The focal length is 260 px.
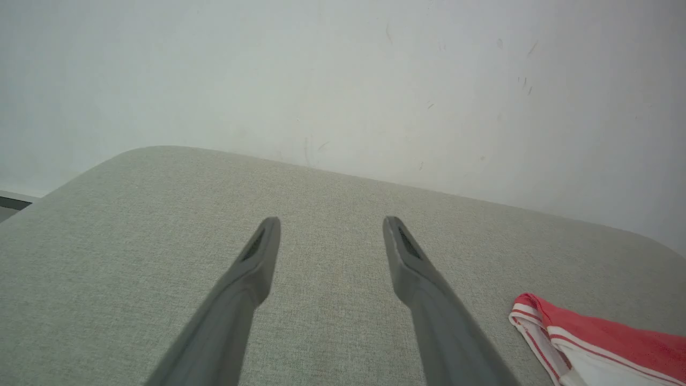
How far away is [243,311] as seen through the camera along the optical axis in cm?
7.0

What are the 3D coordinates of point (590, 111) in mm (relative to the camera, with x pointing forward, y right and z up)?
(518, 506, 149)

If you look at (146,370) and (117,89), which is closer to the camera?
(146,370)

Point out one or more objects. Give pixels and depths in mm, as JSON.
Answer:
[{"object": "white wall", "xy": [322, 65], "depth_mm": 510}]

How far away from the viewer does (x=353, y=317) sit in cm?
21.7

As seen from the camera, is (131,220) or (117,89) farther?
(117,89)

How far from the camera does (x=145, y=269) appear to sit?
227 mm

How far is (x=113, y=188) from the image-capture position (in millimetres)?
330

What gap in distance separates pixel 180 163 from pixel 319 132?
27.6 cm

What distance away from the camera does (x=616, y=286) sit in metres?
0.312

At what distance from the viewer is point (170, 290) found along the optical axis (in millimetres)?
213

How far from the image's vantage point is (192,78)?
1.769ft

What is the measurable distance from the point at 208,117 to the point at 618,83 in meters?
0.837

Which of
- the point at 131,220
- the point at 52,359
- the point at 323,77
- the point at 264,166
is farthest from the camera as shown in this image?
the point at 323,77

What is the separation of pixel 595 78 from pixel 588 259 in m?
0.365

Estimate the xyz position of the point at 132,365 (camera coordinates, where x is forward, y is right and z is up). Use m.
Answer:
(0.166, -0.136, -0.119)

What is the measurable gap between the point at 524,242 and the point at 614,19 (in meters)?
0.442

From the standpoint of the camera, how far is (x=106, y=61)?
20.93 inches
